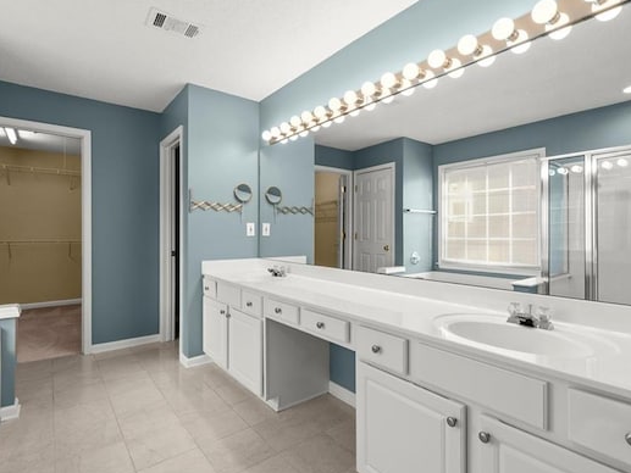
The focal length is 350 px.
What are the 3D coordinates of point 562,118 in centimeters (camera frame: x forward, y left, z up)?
(134, -93, 45)

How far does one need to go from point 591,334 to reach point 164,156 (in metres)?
3.71

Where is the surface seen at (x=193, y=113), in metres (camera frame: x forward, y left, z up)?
(2.97, 1.04, 1.05)

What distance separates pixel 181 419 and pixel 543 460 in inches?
76.5

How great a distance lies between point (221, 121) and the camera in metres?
3.12

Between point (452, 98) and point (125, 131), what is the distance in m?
3.16

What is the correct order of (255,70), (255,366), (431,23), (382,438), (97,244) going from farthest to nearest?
(97,244)
(255,70)
(255,366)
(431,23)
(382,438)

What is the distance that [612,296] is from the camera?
4.10 ft

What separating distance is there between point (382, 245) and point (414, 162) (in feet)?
1.66

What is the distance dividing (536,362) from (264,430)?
1.61 metres

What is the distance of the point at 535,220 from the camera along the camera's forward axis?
1430 mm

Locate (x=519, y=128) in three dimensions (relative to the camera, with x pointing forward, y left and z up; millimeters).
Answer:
(1463, -844, 449)

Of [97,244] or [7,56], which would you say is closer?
[7,56]

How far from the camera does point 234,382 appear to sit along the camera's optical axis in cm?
272

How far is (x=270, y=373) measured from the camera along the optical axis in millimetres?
2196

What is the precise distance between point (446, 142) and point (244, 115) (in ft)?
6.94

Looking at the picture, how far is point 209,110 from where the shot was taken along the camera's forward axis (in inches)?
120

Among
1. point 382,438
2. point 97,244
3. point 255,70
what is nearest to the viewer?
point 382,438

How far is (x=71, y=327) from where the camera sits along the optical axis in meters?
4.18

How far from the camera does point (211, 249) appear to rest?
3.09 m

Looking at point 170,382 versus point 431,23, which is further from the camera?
point 170,382

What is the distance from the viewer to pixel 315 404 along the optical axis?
7.71ft

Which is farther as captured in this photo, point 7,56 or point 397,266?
point 7,56
